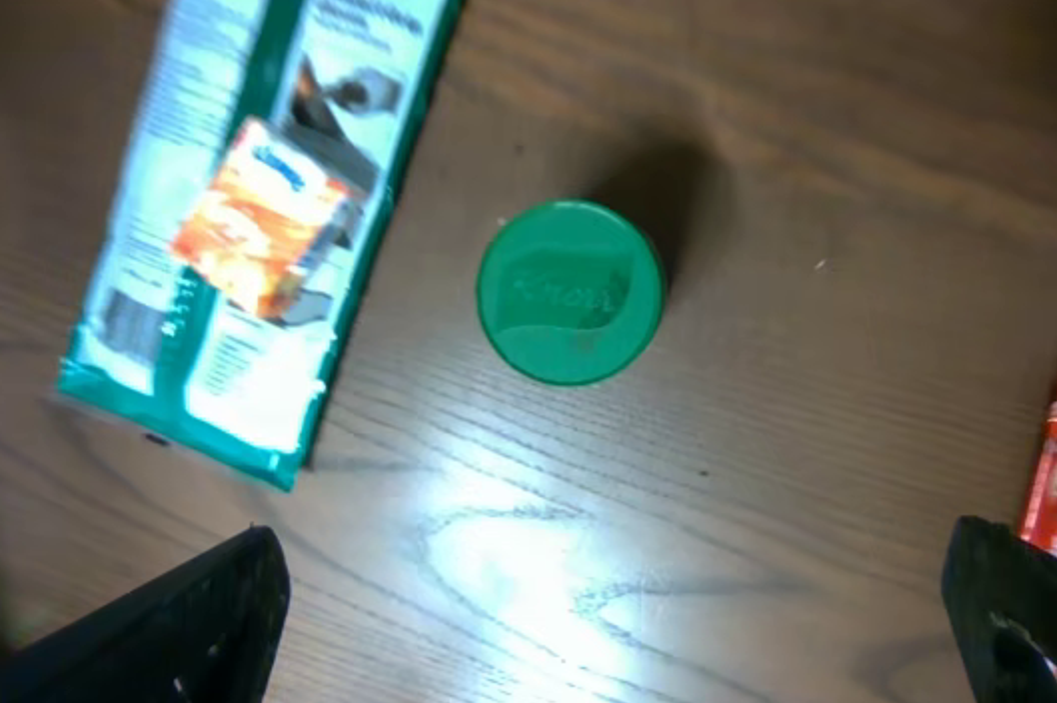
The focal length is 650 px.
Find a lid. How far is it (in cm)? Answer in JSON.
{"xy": [572, 272], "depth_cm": 22.3}
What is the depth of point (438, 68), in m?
0.302
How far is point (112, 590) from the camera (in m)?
0.358
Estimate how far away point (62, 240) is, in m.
0.339
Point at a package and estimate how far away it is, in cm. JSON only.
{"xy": [292, 64], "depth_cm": 29.8}
